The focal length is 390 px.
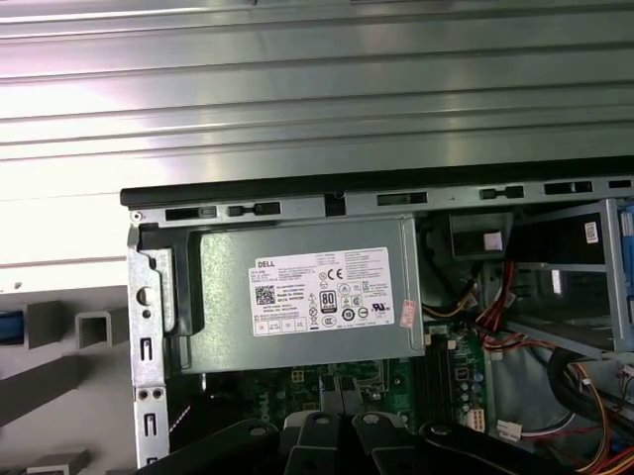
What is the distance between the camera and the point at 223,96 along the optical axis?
38.1 centimetres

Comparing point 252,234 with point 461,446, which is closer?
point 461,446

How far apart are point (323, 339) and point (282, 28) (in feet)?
1.044

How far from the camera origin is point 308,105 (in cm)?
38.2

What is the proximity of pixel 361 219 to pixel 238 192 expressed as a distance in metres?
0.068

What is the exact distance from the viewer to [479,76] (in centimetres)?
38.8

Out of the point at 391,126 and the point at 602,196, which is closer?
the point at 602,196

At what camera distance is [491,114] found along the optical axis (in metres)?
0.386

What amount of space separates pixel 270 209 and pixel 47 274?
0.947ft

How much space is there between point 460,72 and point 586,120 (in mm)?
137

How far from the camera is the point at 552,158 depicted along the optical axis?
0.386 metres

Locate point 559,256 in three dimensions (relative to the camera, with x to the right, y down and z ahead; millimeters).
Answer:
(165, 10, 265)

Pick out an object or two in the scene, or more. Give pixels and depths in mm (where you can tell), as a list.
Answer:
- grey boxed power supply (302, 298): 215 mm
- grey moulded fixture (69, 337)
- disk (8, 328): 310 mm

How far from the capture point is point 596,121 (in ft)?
1.278

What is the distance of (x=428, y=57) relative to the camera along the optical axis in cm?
38.7

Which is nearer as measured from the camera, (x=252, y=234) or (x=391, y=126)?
(x=252, y=234)

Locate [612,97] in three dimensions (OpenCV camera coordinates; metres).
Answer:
(0.299, -0.147, 0.391)

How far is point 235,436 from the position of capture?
9.8 cm
